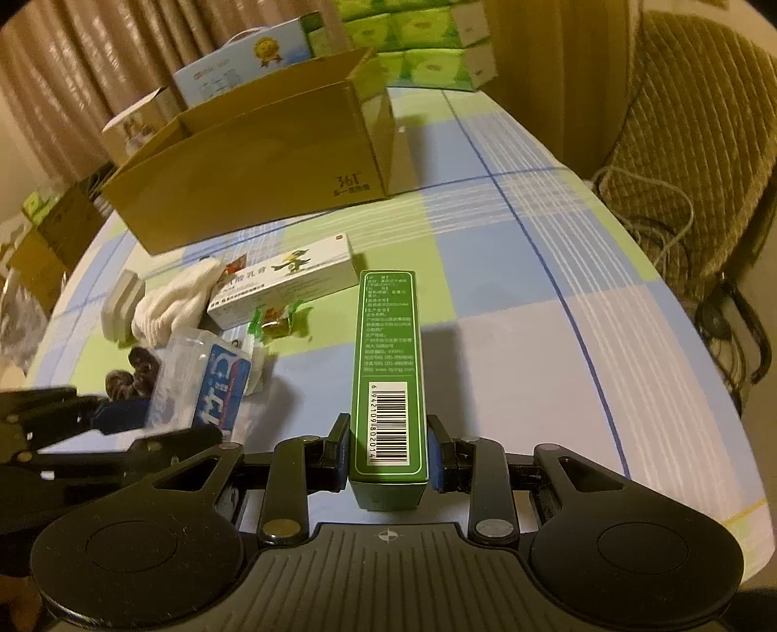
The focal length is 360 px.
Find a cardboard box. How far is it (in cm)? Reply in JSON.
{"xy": [389, 464], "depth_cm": 11.0}
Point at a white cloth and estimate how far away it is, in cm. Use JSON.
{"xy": [174, 306], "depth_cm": 25.8}
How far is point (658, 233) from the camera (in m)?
0.614
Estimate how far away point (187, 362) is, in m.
0.177
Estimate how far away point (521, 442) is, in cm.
18.4
